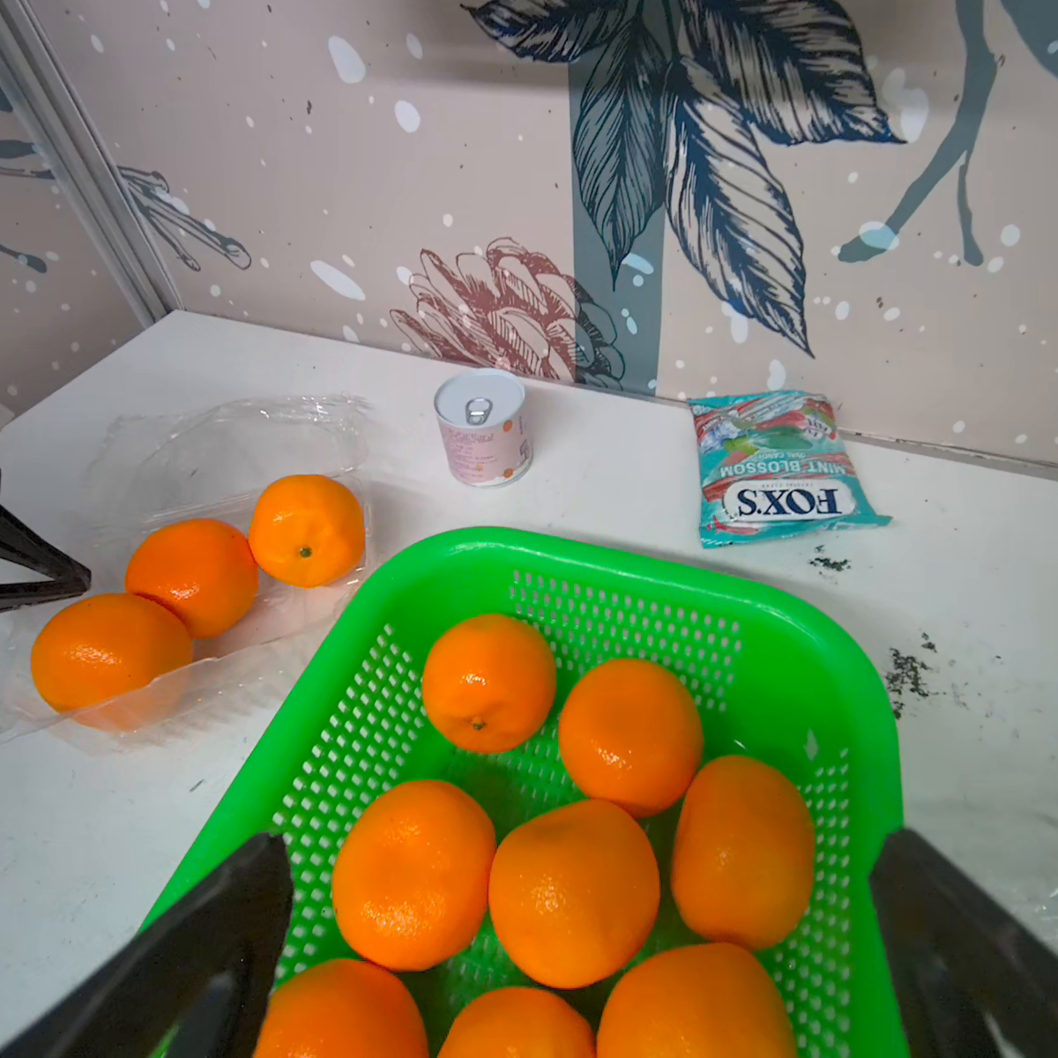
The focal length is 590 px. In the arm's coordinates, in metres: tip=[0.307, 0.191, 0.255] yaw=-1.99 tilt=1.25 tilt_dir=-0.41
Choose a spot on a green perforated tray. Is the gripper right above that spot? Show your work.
Green perforated tray: at (789, 692)
Going straight down, the gripper lands at: (604, 1031)
Gap right in the picture ≈ 0.099 m
Gap up in the picture ≈ 0.129 m
Picture right, in the arm's axes = (cos(yaw), sin(yaw)) = (cos(-1.99), sin(-1.99)) = (-0.407, -0.913)
Picture up, in the arm's axes = (-sin(yaw), cos(yaw)) = (0.913, -0.407)
Move = gap right · picture right + gap up · picture up = 0.099 · (-0.407, -0.913) + 0.129 · (0.913, -0.407) = (0.077, -0.143) m
New position = tip + move = (0.307, 0.191) + (0.077, -0.143) = (0.384, 0.048) m
Length of the move = √(0.077² + (-0.143)²) = 0.162 m
Lined up (within 0.02 m)? 0.162 ≥ 0.02, so no
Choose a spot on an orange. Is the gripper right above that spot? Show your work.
Orange: at (577, 890)
Going straight down, the gripper lands at: (604, 1031)
Gap right in the picture ≈ -0.010 m
Gap up in the picture ≈ 0.042 m
Picture right, in the arm's axes = (cos(yaw), sin(yaw)) = (cos(-1.99), sin(-1.99)) = (-0.407, -0.913)
Picture up, in the arm's axes = (-sin(yaw), cos(yaw)) = (0.913, -0.407)
Move = gap right · picture right + gap up · picture up = -0.010 · (-0.407, -0.913) + 0.042 · (0.913, -0.407) = (0.042, -0.008) m
New position = tip + move = (0.307, 0.191) + (0.042, -0.008) = (0.349, 0.183) m
Length of the move = √(0.042² + (-0.008)²) = 0.043 m
Lined up (within 0.02 m)? 0.043 ≥ 0.02, so no
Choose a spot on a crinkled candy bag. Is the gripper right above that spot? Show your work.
Crinkled candy bag: at (777, 472)
Going straight down, the gripper lands at: (604, 1031)
Gap right in the picture ≈ 0.140 m
Gap up in the picture ≈ 0.320 m
Picture right, in the arm's axes = (cos(yaw), sin(yaw)) = (cos(-1.99), sin(-1.99)) = (-0.407, -0.913)
Picture up, in the arm's axes = (-sin(yaw), cos(yaw)) = (0.913, -0.407)
Move = gap right · picture right + gap up · picture up = 0.140 · (-0.407, -0.913) + 0.320 · (0.913, -0.407) = (0.235, -0.258) m
New position = tip + move = (0.307, 0.191) + (0.235, -0.258) = (0.542, -0.067) m
Length of the move = √(0.235² + (-0.258)²) = 0.349 m
Lined up (within 0.02 m)? 0.349 ≥ 0.02, so no
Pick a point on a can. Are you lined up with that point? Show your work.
Can: at (477, 402)
Going straight down, the gripper lands at: (604, 1031)
Gap right in the picture ≈ -0.094 m
Gap up in the picture ≈ 0.374 m
Picture right, in the arm's axes = (cos(yaw), sin(yaw)) = (cos(-1.99), sin(-1.99)) = (-0.407, -0.913)
Picture up, in the arm's axes = (-sin(yaw), cos(yaw)) = (0.913, -0.407)
Move = gap right · picture right + gap up · picture up = -0.094 · (-0.407, -0.913) + 0.374 · (0.913, -0.407) = (0.380, -0.066) m
New position = tip + move = (0.307, 0.191) + (0.380, -0.066) = (0.687, 0.125) m
Length of the move = √(0.380² + (-0.066)²) = 0.386 m
Lined up (within 0.02 m)? 0.386 ≥ 0.02, so no
